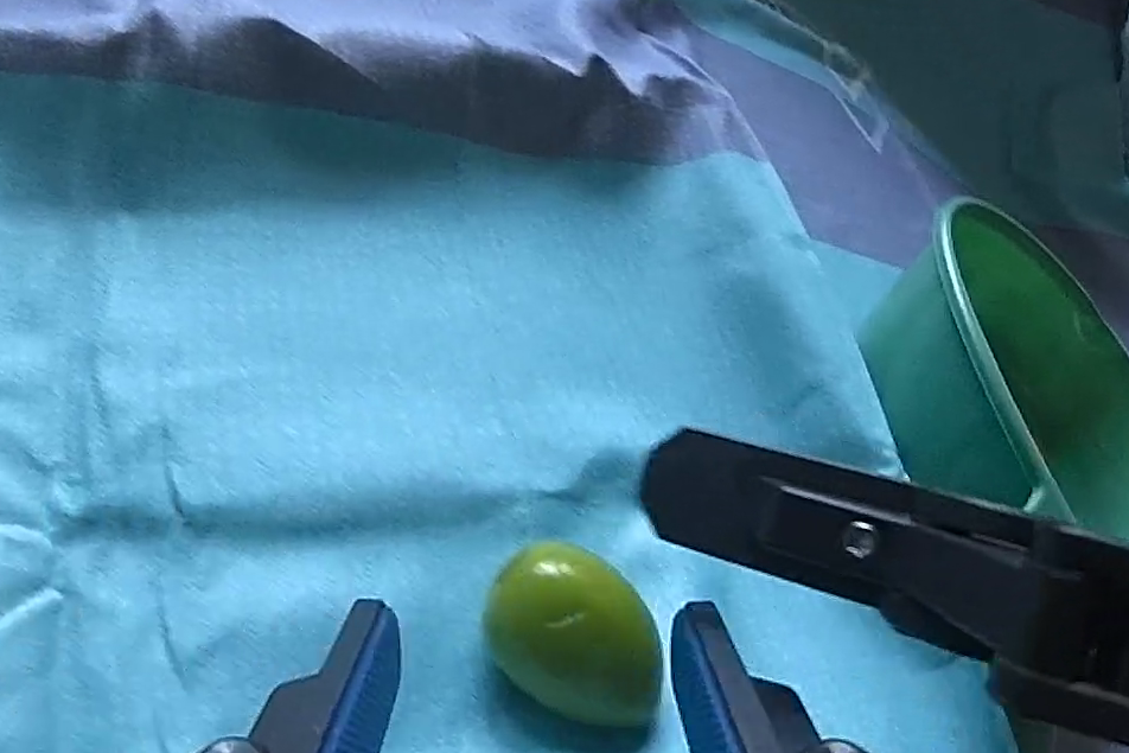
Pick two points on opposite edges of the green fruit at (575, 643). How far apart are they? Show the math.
Actual span ≈ 3.2 cm
Opposite edges: (545, 705), (614, 568)
Span in the image = √((614 − 545)² + (705 − 568)²) = 153 px
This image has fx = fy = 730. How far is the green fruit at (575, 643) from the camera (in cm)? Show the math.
Distance = focal length × actual span / span in the image = 730 × 3.2 / 153 = 15.3 cm
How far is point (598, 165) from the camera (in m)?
0.249
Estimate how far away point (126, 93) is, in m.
0.163
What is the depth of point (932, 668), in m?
0.187
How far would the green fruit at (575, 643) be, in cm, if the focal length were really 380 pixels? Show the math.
Distance = focal length × actual span / span in the image = 380 × 3.2 / 153 = 7.9 cm
